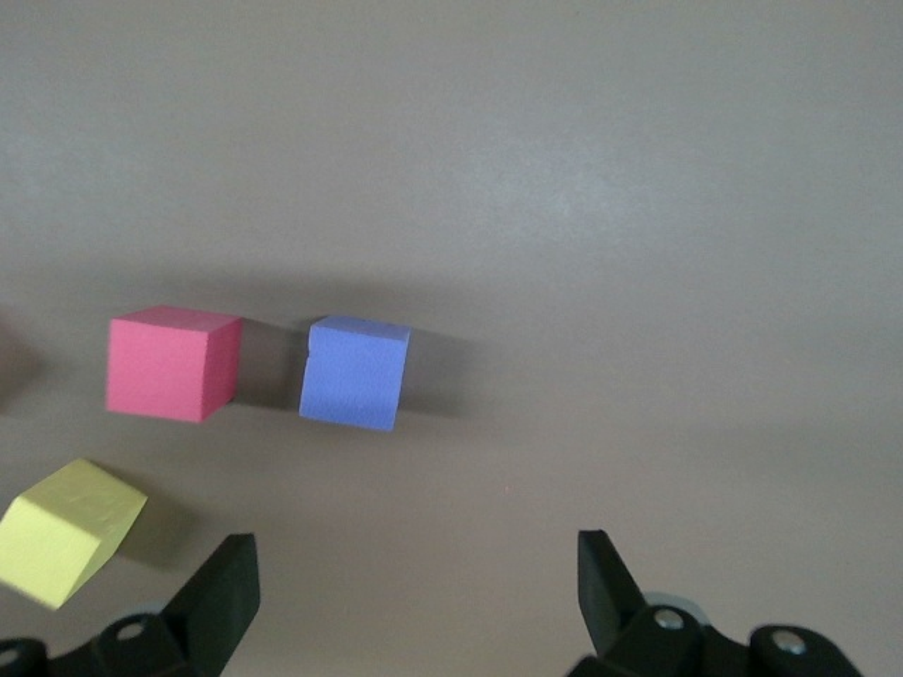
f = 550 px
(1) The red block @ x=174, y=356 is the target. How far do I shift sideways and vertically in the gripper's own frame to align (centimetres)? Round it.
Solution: 16 centimetres to the left, 3 centimetres up
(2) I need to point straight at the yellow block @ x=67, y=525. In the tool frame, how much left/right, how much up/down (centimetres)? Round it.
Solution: 24 centimetres to the left, 8 centimetres down
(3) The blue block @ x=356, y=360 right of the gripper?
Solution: No
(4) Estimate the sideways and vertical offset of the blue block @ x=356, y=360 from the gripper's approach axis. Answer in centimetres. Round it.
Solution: 5 centimetres to the left, 3 centimetres up
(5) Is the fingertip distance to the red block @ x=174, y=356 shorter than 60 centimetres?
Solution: Yes
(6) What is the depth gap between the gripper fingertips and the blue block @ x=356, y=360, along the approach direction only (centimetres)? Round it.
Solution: ~18 centimetres
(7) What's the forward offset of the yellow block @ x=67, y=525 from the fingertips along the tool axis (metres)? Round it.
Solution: ~0.18 metres
